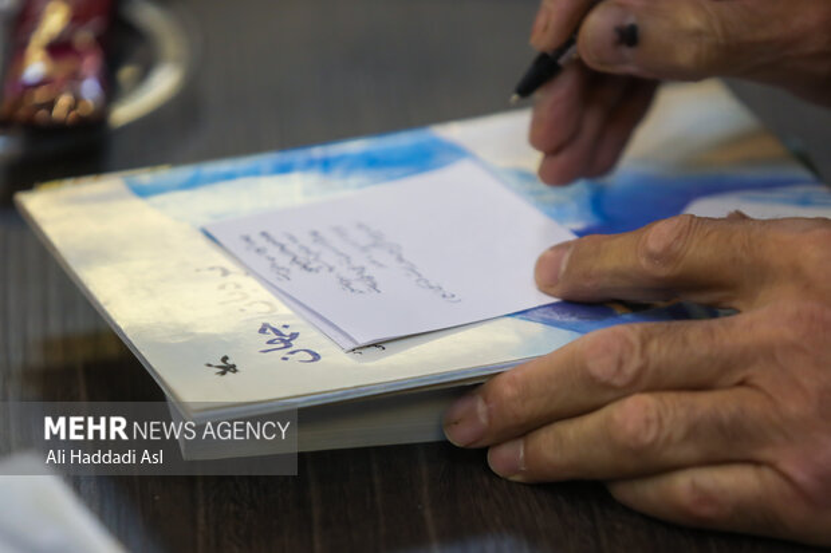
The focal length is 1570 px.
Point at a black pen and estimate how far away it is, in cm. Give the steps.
Location: (544, 70)
Edges: (511, 101), (577, 40)
Span in the image = sqrt((577 - 511)^2 + (101 - 40)^2) = 90 px
True span ≈ 3.0 cm
Distance from the camera = focal length * true span / span in the image = 1570 * 3.0 / 90 = 52.3 cm
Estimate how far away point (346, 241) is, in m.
0.482
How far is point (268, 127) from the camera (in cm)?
59.6
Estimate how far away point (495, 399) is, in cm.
42.2
